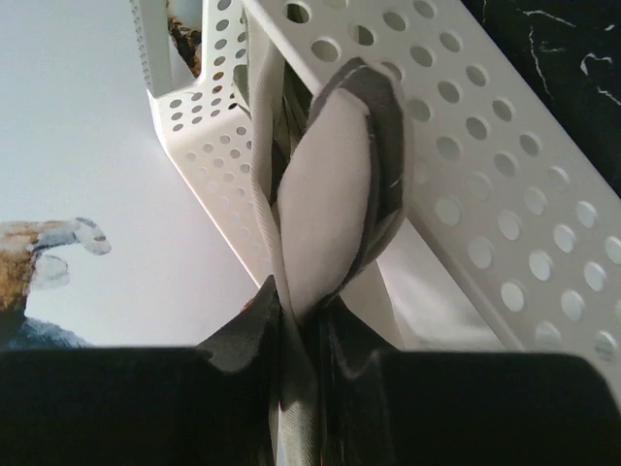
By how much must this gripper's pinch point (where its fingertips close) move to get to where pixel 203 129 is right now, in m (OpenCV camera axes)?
(-0.078, -0.103, 0.151)

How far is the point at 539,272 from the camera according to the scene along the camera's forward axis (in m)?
0.110

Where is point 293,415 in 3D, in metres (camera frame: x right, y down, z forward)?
(-0.003, 0.050, 0.106)

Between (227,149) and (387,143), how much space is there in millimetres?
235

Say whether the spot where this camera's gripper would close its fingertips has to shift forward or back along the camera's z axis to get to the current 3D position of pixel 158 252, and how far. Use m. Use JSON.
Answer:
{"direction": "forward", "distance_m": 0.154}

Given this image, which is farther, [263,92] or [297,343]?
[263,92]

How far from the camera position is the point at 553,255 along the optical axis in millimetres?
114

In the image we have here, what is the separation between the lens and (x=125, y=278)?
11.50 inches

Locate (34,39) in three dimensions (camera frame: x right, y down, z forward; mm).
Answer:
(-184, -135, 257)

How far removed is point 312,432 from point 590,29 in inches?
5.77

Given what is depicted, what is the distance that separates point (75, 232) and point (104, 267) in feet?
0.106

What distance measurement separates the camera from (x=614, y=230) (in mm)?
128

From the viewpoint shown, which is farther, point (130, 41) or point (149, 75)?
point (130, 41)

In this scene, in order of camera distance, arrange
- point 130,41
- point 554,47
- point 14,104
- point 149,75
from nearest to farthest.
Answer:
point 554,47
point 149,75
point 14,104
point 130,41

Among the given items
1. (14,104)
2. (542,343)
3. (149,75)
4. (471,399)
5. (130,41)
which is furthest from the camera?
(130,41)

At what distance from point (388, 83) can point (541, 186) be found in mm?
67

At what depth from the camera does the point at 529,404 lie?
3.1 cm

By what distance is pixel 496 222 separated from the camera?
0.361 feet

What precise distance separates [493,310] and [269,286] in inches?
2.68

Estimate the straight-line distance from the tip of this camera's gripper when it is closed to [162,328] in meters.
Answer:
0.202

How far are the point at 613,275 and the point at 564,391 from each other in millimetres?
119

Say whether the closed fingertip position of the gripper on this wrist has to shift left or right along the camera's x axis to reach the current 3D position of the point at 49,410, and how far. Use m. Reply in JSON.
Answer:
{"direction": "left", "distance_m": 0.020}

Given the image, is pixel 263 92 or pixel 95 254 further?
pixel 95 254

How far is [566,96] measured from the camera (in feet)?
0.432

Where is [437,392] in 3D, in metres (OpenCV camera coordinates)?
(0.011, 0.013, 0.031)

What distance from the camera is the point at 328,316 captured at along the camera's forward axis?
3.92 inches

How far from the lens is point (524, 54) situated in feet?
0.442
